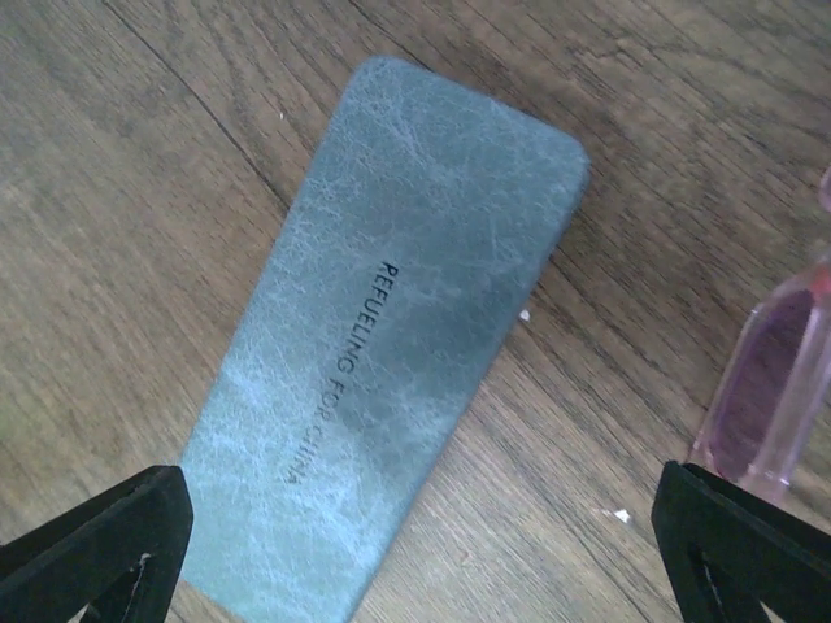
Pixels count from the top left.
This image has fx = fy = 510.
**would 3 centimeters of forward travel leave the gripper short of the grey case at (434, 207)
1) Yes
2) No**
1)

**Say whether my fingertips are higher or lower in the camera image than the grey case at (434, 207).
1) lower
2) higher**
1)

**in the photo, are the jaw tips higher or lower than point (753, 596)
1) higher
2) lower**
1)

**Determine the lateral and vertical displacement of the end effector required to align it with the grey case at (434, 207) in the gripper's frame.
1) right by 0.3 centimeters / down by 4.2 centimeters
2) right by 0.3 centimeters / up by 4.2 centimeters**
2)

